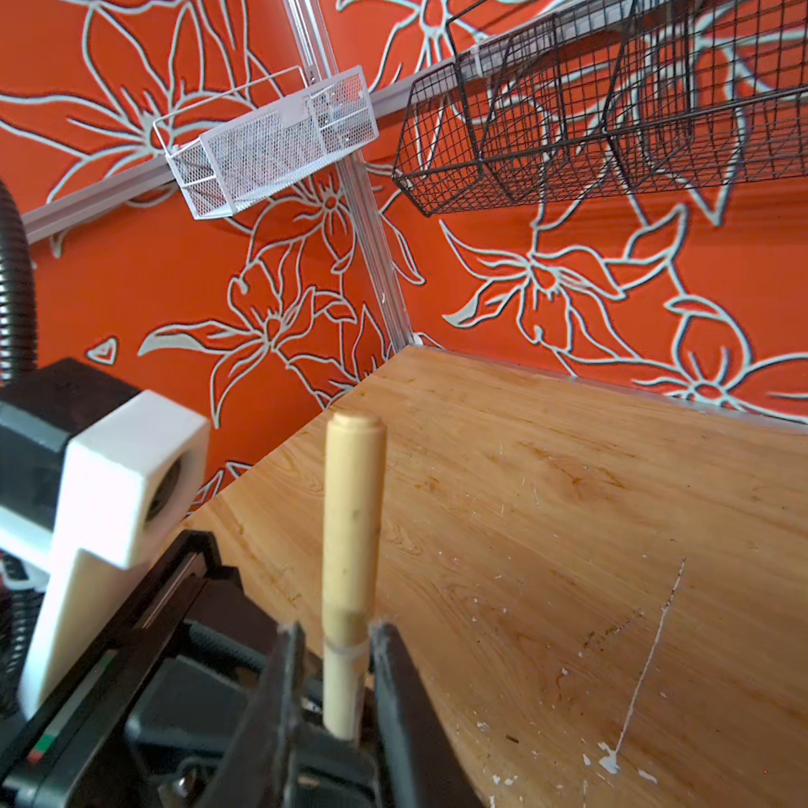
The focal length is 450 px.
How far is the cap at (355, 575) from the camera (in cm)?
9.8
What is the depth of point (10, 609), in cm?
13.8
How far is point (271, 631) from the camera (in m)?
0.152
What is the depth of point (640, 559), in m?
0.402
